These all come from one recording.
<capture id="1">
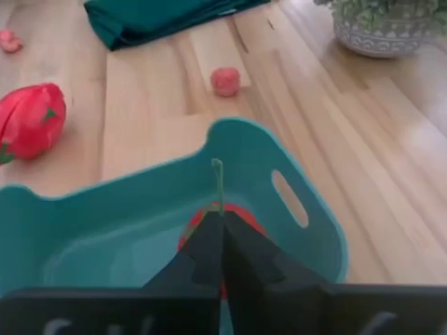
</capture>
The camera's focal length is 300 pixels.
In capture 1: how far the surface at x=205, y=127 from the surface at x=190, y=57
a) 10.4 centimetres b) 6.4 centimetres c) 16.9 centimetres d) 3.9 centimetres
a)
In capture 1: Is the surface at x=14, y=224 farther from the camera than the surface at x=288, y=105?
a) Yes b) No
b)
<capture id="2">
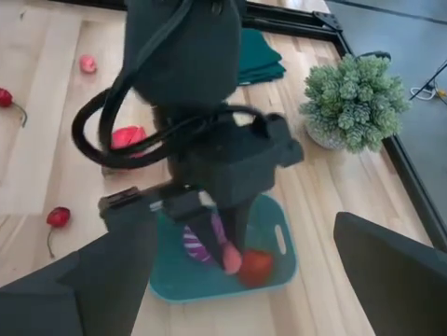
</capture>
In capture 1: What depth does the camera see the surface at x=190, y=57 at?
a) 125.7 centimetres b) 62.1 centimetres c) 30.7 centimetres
c)
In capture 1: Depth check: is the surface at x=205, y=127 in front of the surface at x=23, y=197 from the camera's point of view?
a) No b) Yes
a)
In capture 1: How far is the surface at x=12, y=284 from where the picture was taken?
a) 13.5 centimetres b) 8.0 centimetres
a)
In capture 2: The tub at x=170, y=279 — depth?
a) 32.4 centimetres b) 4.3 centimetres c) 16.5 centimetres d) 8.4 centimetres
a)
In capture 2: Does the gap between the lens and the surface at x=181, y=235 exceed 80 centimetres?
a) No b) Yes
a)
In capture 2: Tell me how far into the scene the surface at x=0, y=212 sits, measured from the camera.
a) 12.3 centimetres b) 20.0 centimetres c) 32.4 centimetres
c)
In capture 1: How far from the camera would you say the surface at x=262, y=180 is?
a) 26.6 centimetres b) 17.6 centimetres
b)
